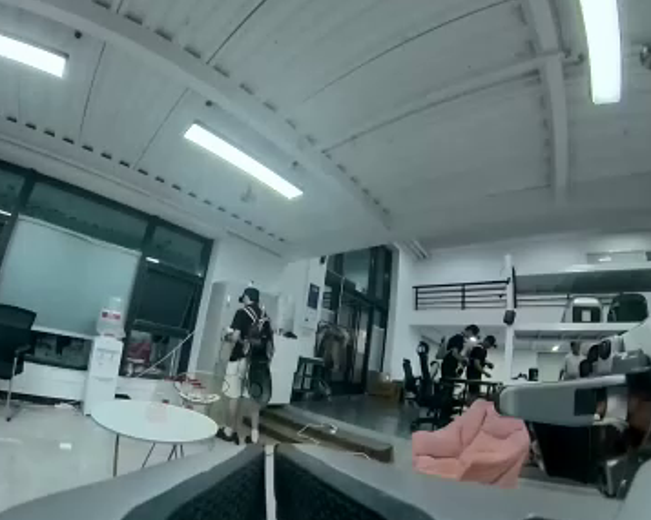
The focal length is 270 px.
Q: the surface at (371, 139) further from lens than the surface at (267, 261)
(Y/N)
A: N
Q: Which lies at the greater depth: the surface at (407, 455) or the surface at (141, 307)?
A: The surface at (141, 307), by depth.
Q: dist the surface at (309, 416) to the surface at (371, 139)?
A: About 3.30 m.
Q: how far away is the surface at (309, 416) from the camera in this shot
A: About 3.30 m.
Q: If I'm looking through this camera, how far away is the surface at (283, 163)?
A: Maybe 2.78 m.
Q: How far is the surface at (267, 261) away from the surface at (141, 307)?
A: My estimate is 2.06 m.
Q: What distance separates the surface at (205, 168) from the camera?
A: I'd estimate 2.87 m.
